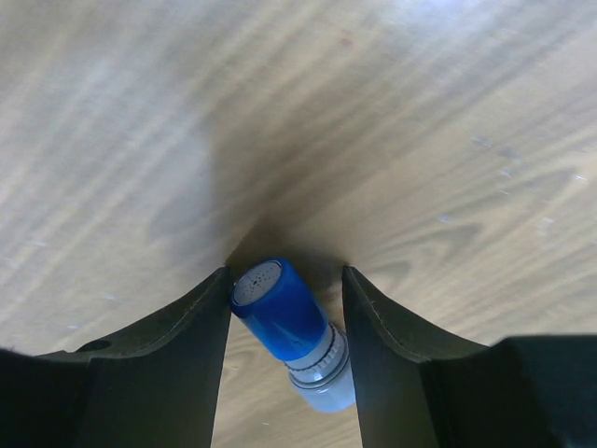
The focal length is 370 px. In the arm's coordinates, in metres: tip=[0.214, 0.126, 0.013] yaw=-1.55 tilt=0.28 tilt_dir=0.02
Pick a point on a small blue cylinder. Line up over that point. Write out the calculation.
Small blue cylinder: pixel (274, 302)
Where the gripper would land: (286, 274)
Offset right in the image ≈ -0.004 m
Offset up in the image ≈ 0.004 m
Image right, in the arm's axes = (cos(yaw), sin(yaw)) = (cos(-1.55), sin(-1.55)) = (0.021, -1.000)
Image up, in the arm's axes = (-sin(yaw), cos(yaw)) = (1.000, 0.021)
Move = offset right × image right + offset up × image up = -0.004 × (0.021, -1.000) + 0.004 × (1.000, 0.021) = (0.004, 0.004) m
Goal = tip + move = (0.214, 0.126) + (0.004, 0.004) = (0.218, 0.130) m
Distance to move = √(0.004² + 0.004²) = 0.006 m
Lined up already (within 0.02 m)? 0.006 < 0.02, so yes
